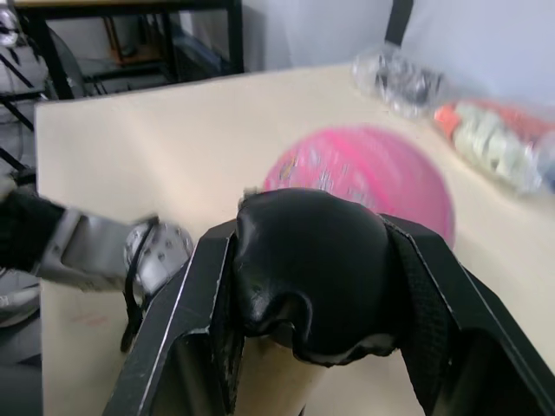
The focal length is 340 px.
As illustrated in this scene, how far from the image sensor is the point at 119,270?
279 mm

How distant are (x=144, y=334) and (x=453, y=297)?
0.06 metres

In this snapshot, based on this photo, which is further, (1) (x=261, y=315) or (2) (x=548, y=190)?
(2) (x=548, y=190)

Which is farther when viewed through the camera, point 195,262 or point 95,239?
point 95,239

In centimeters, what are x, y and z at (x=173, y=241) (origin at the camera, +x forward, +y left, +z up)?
(29.0, 8.9, -3.1)

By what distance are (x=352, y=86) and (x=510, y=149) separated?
406mm

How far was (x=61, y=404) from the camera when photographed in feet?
0.88

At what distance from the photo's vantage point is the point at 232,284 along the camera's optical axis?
0.07m

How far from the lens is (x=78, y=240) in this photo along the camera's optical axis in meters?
0.27

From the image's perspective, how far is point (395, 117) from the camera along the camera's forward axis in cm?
69.5

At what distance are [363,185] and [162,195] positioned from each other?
1.058 ft

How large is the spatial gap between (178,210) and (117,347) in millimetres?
195

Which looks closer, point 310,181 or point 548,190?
point 310,181

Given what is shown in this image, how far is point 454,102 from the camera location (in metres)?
0.64

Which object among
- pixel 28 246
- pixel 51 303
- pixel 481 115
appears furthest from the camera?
pixel 481 115

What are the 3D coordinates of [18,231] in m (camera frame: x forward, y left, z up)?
(0.248, 0.192, -0.019)

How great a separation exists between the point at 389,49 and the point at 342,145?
0.65m

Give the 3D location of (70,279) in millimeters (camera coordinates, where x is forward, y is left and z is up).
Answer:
(271, 167, -60)

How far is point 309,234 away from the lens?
71 millimetres

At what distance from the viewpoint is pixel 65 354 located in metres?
0.30

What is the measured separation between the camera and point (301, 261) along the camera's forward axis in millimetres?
67

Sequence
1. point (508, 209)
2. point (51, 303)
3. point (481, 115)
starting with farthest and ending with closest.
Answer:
1. point (481, 115)
2. point (508, 209)
3. point (51, 303)
